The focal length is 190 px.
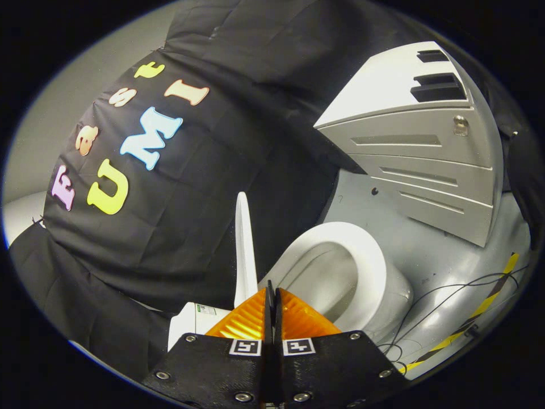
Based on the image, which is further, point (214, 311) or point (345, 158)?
point (345, 158)

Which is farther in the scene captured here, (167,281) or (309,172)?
(309,172)

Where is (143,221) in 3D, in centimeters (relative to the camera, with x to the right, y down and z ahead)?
(-71.5, 10.2, 85.4)

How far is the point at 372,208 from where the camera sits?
0.928m

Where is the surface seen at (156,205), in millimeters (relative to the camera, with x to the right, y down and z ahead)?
(-638, 2, 883)

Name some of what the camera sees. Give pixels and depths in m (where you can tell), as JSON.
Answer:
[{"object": "grey floor", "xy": [430, 267]}, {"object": "grey drawer cabinet", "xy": [413, 153], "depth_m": 0.248}, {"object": "yellow-and-black tape strip", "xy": [487, 301]}, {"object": "bowl", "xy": [328, 281]}, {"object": "white toilet lid", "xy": [243, 244]}, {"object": "white tank", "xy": [192, 324], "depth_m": 0.371}]

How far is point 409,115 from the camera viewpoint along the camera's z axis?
6.96 inches

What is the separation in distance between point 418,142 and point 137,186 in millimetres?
1161

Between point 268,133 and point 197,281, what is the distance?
112.6cm

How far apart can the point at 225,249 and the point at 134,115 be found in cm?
112.2

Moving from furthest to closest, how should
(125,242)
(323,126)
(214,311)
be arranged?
1. (125,242)
2. (214,311)
3. (323,126)

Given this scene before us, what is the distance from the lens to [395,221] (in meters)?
0.754

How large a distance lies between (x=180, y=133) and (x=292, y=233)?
39.27 inches

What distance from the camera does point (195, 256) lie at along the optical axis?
3.182 feet

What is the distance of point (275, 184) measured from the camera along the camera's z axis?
113.1 centimetres

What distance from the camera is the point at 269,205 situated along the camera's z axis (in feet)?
3.694

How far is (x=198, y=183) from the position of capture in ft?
3.167

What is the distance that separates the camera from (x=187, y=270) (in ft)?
3.112
